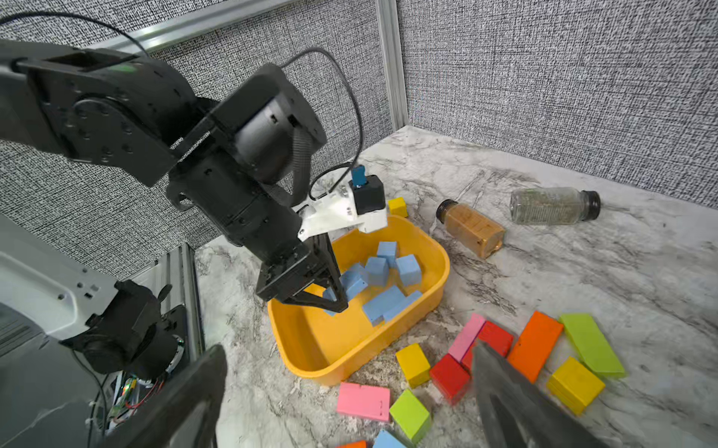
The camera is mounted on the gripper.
To crop this photo so the yellow cube @ [574, 385] is cut out but the light-blue cube @ [387, 252] stays in, which side should be trimmed: right or left?
right
Gripper yanks the yellow cube @ [574, 385] sideways, camera view: which way does it go, right or left?
left
Working up from the photo's lower edge, would the light-blue cube @ [387, 252] be met later than the yellow cube @ [574, 385]?
yes
